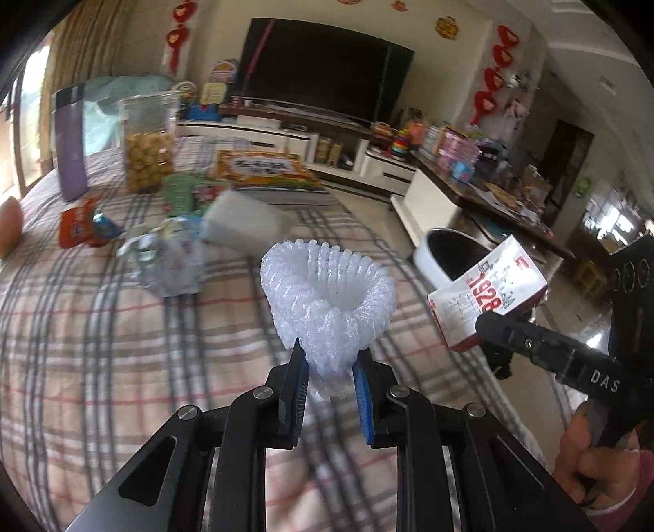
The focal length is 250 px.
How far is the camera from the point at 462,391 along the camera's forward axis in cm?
18.1

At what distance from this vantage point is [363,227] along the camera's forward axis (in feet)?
1.062

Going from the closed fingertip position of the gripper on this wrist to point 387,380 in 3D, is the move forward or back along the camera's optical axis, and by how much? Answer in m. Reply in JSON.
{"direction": "back", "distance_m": 0.044}

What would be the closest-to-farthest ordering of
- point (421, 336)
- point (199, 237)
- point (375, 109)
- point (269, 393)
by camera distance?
point (269, 393)
point (199, 237)
point (421, 336)
point (375, 109)

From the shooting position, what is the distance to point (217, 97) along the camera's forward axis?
1359mm

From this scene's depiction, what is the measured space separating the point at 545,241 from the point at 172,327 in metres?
1.648

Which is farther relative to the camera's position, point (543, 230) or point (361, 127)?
point (361, 127)

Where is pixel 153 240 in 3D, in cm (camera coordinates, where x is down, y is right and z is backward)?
(-2.9, -12.9, -14.7)

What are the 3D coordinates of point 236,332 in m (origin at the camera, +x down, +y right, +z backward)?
(0.038, -0.071, -0.176)

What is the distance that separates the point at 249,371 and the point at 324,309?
98 millimetres

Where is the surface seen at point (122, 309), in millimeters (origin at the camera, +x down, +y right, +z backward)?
(23, -169, -151)

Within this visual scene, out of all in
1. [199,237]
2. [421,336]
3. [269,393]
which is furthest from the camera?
[421,336]

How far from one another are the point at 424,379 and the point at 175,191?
1.045 feet

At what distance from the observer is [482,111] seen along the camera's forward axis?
4.732 feet

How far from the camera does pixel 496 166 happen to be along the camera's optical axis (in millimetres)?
1264

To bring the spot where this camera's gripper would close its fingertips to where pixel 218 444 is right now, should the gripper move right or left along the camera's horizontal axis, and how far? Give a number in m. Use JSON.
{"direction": "left", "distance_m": 0.036}

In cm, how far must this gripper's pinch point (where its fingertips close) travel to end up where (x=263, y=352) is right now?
6.5

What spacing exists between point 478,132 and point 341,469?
188.3cm

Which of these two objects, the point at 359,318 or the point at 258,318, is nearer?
the point at 359,318

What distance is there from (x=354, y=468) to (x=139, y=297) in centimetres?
20.6

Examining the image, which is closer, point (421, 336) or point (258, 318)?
point (258, 318)

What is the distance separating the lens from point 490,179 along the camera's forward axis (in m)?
1.338

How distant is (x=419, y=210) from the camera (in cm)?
134.0

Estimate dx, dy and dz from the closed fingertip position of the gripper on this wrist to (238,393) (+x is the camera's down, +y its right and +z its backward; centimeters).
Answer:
(3.8, -6.0, -1.3)

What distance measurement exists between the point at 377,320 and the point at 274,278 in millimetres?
51

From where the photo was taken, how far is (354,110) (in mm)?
1489

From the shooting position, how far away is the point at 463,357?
20.9cm
